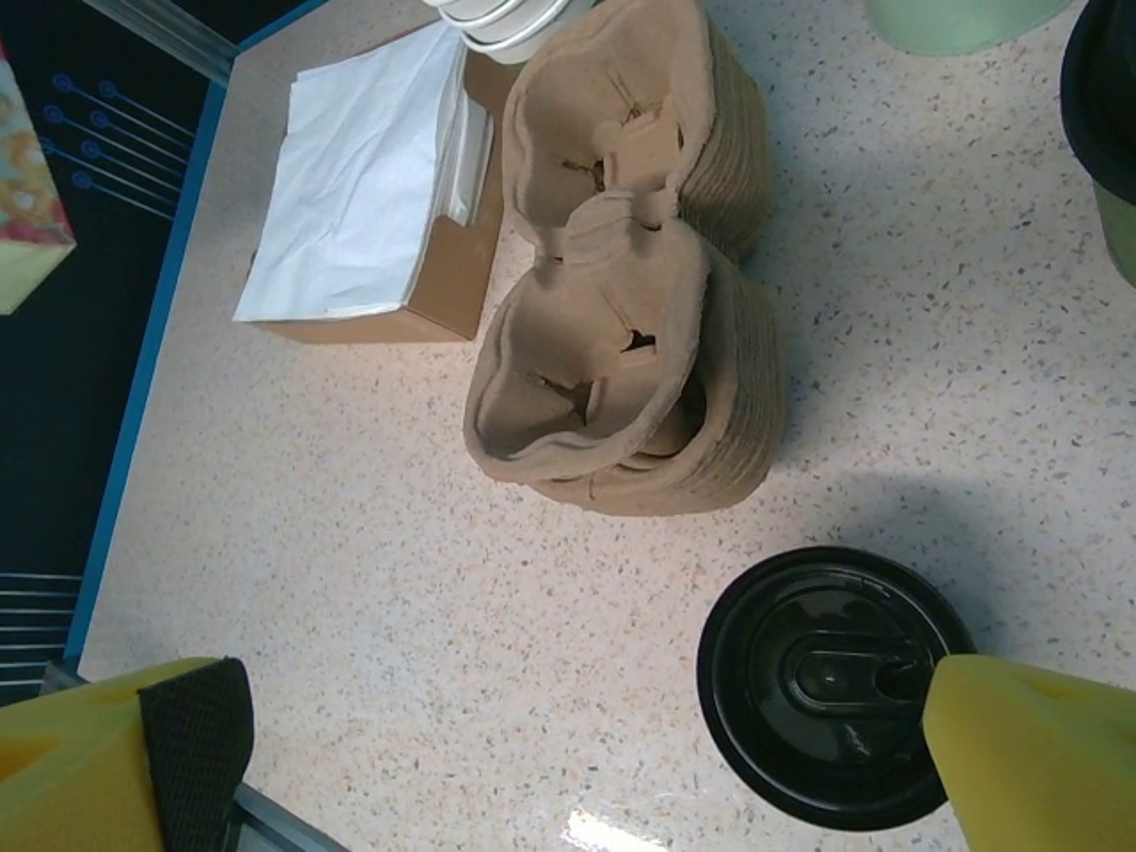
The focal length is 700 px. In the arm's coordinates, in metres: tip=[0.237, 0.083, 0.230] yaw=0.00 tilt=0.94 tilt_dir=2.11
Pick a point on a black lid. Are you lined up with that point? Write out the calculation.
Black lid: at (826, 639)
Going straight down, the gripper lands at: (887, 663)
Error right in the picture ≈ -0.020 m
Error up in the picture ≈ 0.008 m
Picture right, in the arm's axes = (cos(yaw), sin(yaw)) = (cos(0.00), sin(0.00)) = (1.000, 0.000)
Picture up, in the arm's axes = (-sin(yaw), cos(yaw)) = (0.000, 1.000)
Move = error right × picture right + error up × picture up = -0.020 × (1.000, 0.000) + 0.008 × (0.000, 1.000) = (-0.020, 0.008) m
Target = tip + move = (0.237, 0.083) + (-0.020, 0.008) = (0.217, 0.091) m
Length of the move = √((-0.020)² + 0.008²) = 0.022 m
Lined up (within 0.02 m)? 0.022 ≥ 0.02, so no
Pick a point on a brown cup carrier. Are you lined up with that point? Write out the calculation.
Brown cup carrier: at (629, 386)
Going straight down, the gripper lands at: (887, 663)
Error right in the picture ≈ -0.080 m
Error up in the picture ≈ 0.110 m
Picture right, in the arm's axes = (cos(yaw), sin(yaw)) = (cos(0.00), sin(0.00)) = (1.000, 0.000)
Picture up, in the arm's axes = (-sin(yaw), cos(yaw)) = (0.000, 1.000)
Move = error right × picture right + error up × picture up = -0.080 × (1.000, 0.000) + 0.110 × (0.000, 1.000) = (-0.080, 0.110) m
Target = tip + move = (0.237, 0.083) + (-0.080, 0.110) = (0.157, 0.193) m
Length of the move = √((-0.080)² + 0.110²) = 0.136 m
Lined up (within 0.02 m)? 0.136 ≥ 0.02, so no
